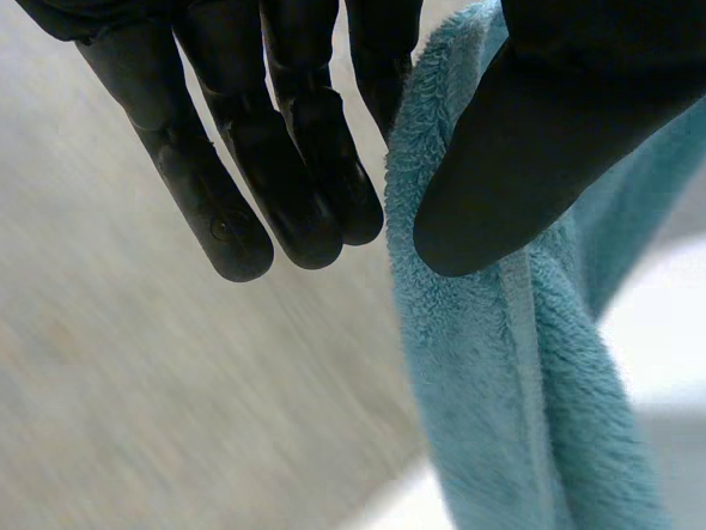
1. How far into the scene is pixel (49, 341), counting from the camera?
roughly 557 millimetres
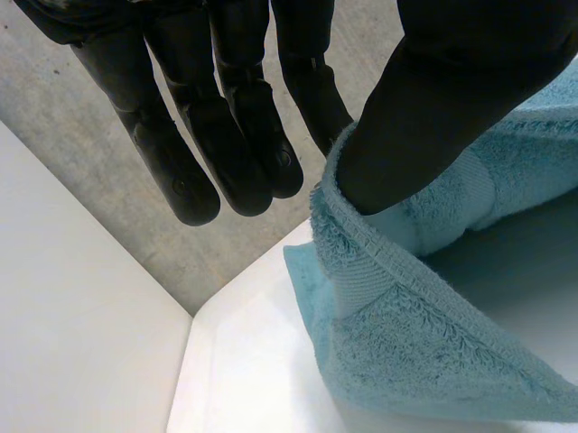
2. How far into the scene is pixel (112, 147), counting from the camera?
roughly 622 millimetres
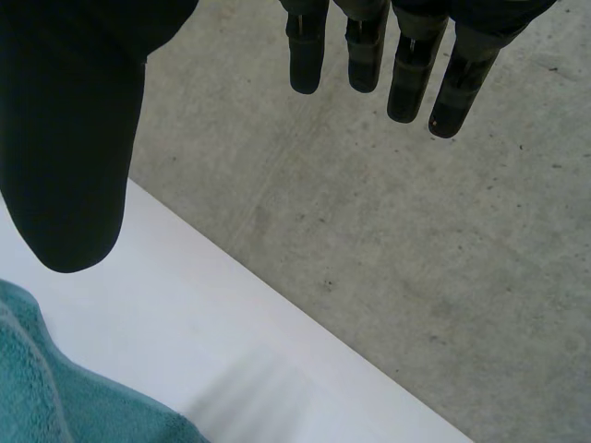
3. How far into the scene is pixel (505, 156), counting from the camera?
roughly 577 millimetres
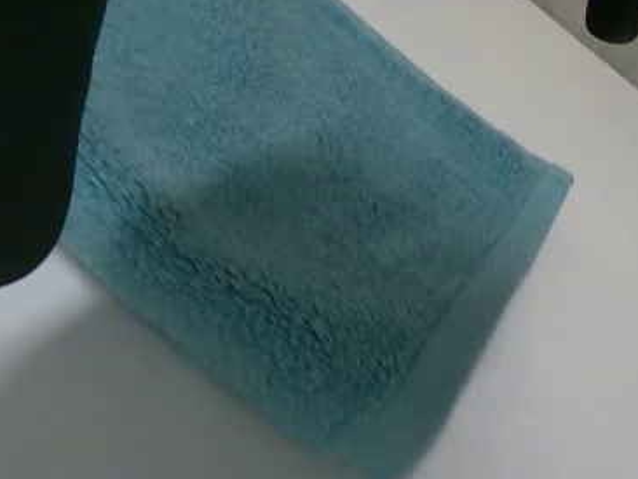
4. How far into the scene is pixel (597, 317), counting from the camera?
roughly 294 millimetres
